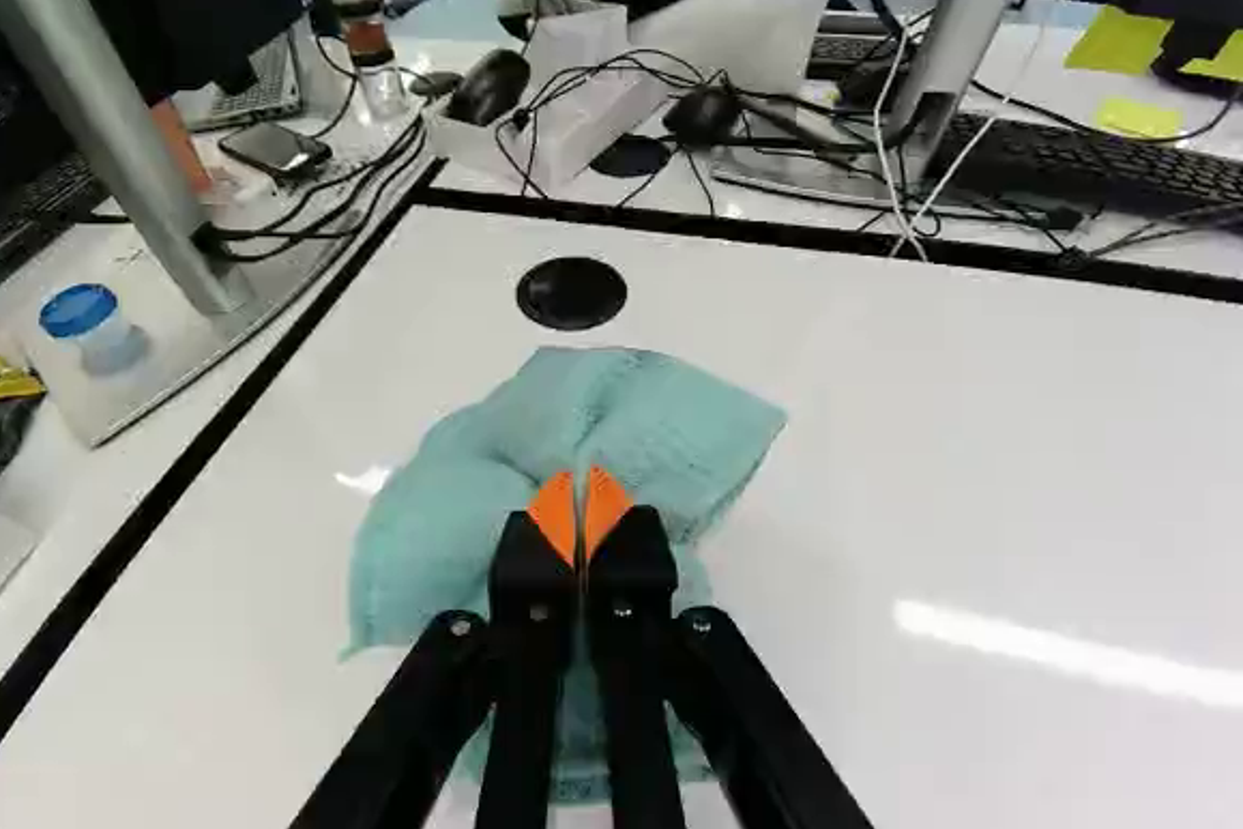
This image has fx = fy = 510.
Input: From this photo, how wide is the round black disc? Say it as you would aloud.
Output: Nine centimetres
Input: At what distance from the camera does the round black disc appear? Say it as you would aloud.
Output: Forty centimetres
